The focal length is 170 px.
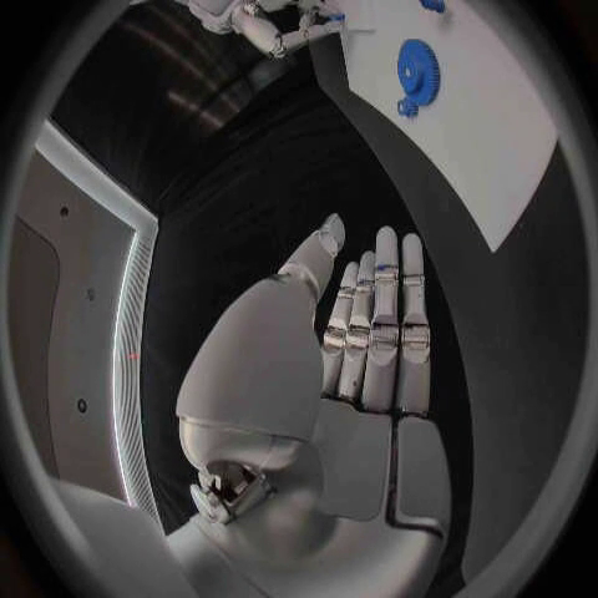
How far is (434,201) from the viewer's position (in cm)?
17.0

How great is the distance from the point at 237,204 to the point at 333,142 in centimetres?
65.2

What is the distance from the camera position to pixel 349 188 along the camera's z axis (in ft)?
2.361

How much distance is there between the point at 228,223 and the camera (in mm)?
925

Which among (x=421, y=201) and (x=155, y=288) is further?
(x=155, y=288)

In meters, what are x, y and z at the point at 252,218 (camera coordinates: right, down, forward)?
(-0.269, -0.360, 0.868)

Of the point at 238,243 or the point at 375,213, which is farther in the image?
the point at 238,243

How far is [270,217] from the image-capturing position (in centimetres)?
82.8

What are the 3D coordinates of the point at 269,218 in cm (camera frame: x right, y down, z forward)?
(-16.3, -33.9, 82.9)

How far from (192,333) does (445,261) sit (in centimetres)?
107.5

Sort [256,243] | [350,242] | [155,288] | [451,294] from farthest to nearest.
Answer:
[155,288] > [256,243] > [350,242] > [451,294]

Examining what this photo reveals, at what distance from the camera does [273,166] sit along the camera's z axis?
91.5cm

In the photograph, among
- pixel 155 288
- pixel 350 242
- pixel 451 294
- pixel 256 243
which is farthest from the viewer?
pixel 155 288

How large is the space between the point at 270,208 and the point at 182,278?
712mm

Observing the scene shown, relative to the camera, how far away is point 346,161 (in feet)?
2.489

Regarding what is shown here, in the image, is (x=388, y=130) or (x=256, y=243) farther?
(x=256, y=243)

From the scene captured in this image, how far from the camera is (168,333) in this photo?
928mm

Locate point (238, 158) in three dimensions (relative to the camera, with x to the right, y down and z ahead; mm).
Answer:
(-476, -863, 1065)

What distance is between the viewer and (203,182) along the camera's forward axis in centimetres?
116.5

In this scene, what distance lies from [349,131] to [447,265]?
39.28 inches

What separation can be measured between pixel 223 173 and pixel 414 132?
1.349 m

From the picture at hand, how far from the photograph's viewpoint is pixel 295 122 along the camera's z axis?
3.144ft

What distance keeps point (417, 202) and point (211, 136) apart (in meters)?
1.535
